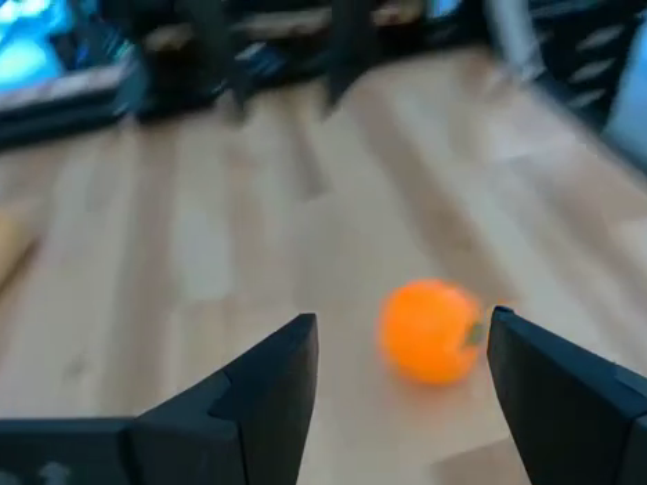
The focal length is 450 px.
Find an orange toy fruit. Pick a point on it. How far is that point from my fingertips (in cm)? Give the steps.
Where the fingertips would meet: pixel (399, 332), depth ≈ 11.0 cm
Orange toy fruit: pixel (432, 333), depth ≈ 22.4 cm
Forward = object depth − fingertip depth = 22.4 − 11.0 = 11.4 cm
Right of the fingertips ≈ 2.7 cm
Down from the fingertips ≈ 2.1 cm
Distance = √(forward² + right² + down²) = √(11.4² + 2.7² + 2.1²) = 11.9 cm
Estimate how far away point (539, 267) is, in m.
0.302
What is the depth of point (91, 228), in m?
0.385
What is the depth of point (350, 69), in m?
0.259
